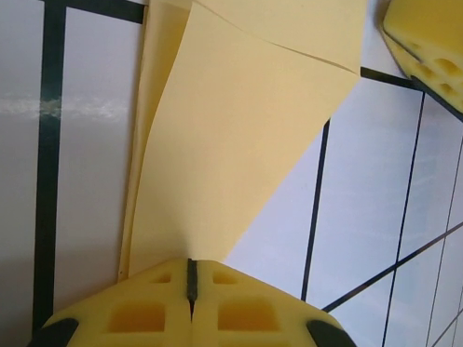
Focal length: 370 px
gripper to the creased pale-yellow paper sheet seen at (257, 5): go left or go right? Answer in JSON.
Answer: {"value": "right"}
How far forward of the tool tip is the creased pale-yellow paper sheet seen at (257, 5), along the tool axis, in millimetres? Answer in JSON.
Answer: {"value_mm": 37}
